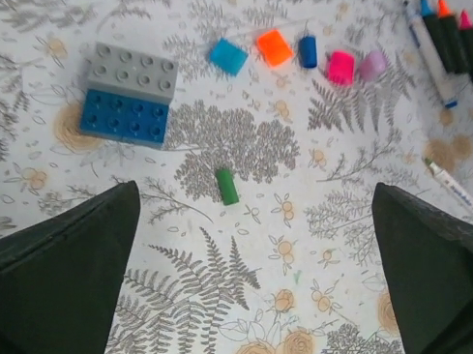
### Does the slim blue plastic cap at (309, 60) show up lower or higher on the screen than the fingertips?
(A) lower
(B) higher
B

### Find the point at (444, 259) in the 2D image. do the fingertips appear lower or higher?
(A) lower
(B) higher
B

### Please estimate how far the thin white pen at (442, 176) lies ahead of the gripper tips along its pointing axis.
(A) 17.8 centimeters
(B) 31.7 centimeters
A

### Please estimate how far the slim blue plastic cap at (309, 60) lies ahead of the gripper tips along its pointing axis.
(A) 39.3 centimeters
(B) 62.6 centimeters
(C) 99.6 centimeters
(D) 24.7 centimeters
D

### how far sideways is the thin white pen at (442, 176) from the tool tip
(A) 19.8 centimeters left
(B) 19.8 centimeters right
B

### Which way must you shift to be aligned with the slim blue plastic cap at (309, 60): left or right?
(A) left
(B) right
B

